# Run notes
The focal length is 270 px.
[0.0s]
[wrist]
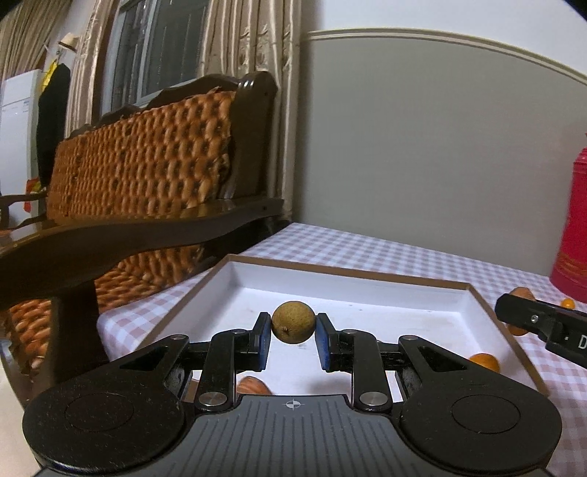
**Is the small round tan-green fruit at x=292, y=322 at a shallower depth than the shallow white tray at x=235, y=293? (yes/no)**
Yes

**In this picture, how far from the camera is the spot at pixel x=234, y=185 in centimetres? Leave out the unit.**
58.1

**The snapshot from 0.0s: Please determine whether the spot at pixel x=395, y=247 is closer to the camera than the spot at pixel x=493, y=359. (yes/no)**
No

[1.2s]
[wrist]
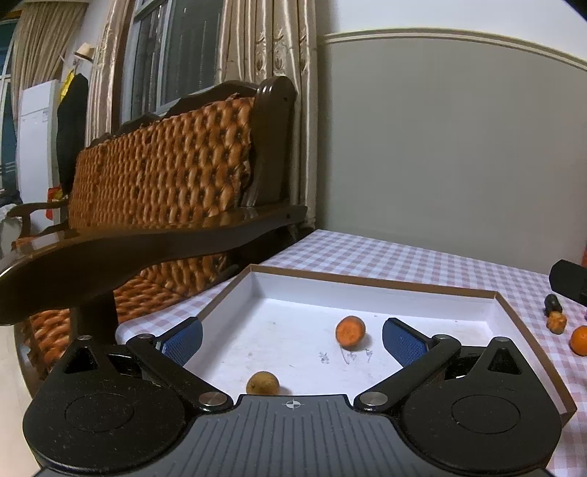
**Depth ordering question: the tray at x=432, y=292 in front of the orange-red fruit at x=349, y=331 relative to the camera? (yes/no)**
No

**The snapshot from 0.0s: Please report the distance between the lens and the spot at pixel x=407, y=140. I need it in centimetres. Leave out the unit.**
56.2

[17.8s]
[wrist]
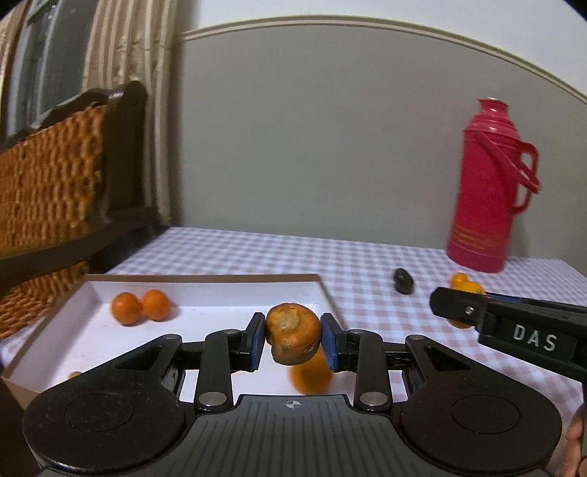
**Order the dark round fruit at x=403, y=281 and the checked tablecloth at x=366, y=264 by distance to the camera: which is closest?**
dark round fruit

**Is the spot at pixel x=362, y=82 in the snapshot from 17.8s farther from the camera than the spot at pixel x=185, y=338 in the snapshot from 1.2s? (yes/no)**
Yes

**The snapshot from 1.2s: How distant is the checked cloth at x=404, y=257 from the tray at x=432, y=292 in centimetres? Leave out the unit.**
23.3

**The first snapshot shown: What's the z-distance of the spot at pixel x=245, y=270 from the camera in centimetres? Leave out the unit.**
34.6

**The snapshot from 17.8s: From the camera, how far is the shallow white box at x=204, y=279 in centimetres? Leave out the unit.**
32.5

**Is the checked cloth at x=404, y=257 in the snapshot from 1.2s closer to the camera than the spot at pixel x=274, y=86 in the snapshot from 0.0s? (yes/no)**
Yes

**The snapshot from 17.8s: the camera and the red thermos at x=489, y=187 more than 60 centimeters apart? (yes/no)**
No

